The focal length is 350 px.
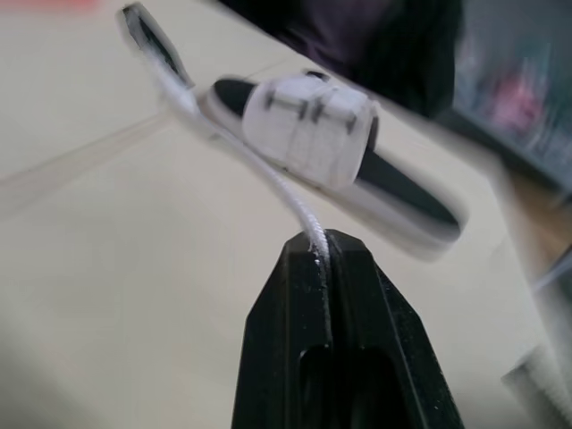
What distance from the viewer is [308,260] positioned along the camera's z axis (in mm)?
72

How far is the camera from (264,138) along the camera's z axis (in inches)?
11.68

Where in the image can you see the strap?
(306,214)

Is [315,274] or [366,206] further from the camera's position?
[366,206]

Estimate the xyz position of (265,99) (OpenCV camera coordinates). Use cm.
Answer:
(-1.8, -9.5, 29.1)

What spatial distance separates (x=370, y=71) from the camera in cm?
82.7

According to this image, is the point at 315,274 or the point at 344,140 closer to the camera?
the point at 315,274

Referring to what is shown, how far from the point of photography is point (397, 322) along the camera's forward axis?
0.07 meters

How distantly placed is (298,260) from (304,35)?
2.891 ft

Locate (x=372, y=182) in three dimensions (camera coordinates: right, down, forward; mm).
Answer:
(74, -27, 306)

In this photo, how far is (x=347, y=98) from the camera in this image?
0.29 meters

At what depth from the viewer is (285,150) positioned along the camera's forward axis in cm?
29.7

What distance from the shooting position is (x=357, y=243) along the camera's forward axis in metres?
0.08

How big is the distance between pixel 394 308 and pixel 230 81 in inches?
12.02

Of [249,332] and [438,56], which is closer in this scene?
[249,332]

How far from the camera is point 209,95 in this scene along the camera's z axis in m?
0.32

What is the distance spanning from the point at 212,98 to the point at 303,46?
24.30 inches

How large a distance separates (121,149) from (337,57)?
2.347 feet
